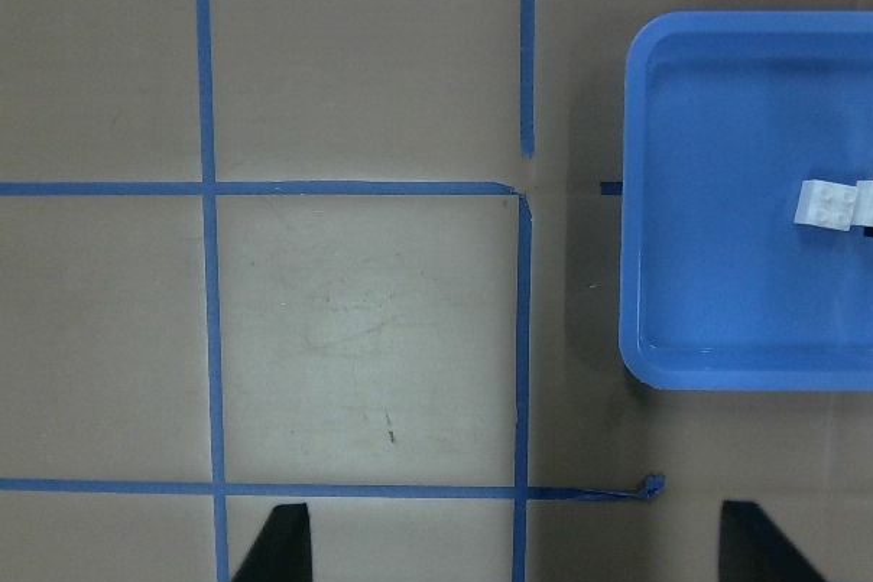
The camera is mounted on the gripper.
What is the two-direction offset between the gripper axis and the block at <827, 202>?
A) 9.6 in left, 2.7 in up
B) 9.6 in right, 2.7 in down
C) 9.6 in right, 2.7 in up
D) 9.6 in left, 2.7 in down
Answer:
C) 9.6 in right, 2.7 in up
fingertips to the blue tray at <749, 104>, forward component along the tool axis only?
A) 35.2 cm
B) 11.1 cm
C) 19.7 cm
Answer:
A) 35.2 cm
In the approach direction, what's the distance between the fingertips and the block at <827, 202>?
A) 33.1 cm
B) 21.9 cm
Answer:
A) 33.1 cm
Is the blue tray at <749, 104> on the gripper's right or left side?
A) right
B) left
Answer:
A) right
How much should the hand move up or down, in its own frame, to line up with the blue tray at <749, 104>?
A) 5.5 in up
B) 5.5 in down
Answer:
A) 5.5 in up
